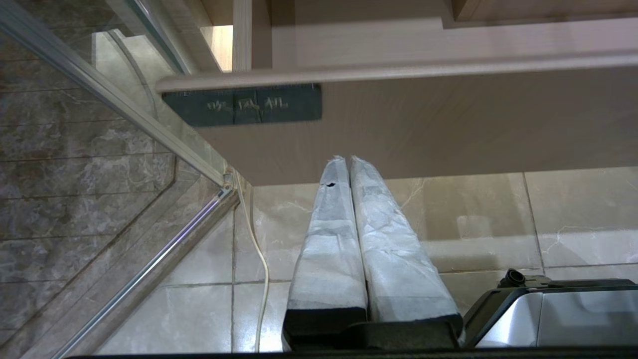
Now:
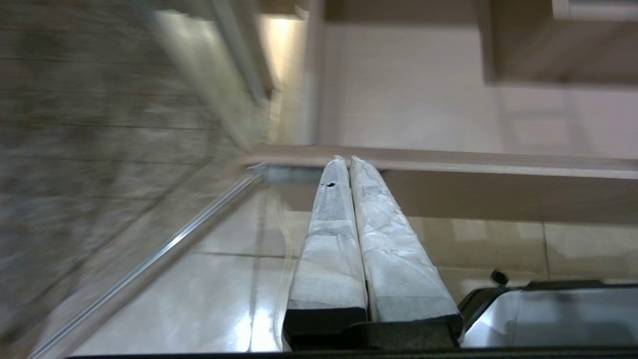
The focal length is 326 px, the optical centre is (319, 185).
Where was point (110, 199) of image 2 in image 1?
[67, 238]
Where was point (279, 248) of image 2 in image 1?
[256, 273]
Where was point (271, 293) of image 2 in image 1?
[252, 323]
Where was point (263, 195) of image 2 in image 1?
[234, 216]
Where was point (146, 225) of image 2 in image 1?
[109, 262]
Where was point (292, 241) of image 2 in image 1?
[269, 263]
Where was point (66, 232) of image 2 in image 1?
[20, 279]
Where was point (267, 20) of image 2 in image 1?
[213, 29]
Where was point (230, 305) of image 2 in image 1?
[208, 340]
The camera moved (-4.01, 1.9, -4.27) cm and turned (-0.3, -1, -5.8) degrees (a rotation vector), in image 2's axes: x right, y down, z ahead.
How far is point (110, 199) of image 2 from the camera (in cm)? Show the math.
In image 1: (67, 238)
Lens distortion: small
With the camera's turn undone = (67, 238) rotated by (0.3, 1, 5.8) degrees = (72, 210)
Disparity in x = 72 - 110 = -38 px
Pixels from centre = 72 - 319 = -247 px
Depth = (focal length × move right - pixels from centre × move ahead) / disparity = (326 × (-4.01) - (-247) × (-4.27)) / (-38) = (-1307.26 - 1054.69) / (-38) = -2361.95 / (-38) = 62.2 cm
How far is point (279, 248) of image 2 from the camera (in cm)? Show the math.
In image 1: (256, 273)
Lens distortion: small
With the camera's turn undone = (256, 273) rotated by (0.3, 1, 5.8) degrees = (254, 264)
Disparity in x = 254 - 279 = -25 px
Pixels from centre = 254 - 319 = -65 px
Depth = (focal length × move right - pixels from centre × move ahead) / disparity = (326 × (-4.01) - (-65) × (-4.27)) / (-25) = (-1307.26 - 277.55) / (-25) = -1584.81 / (-25) = 63.4 cm
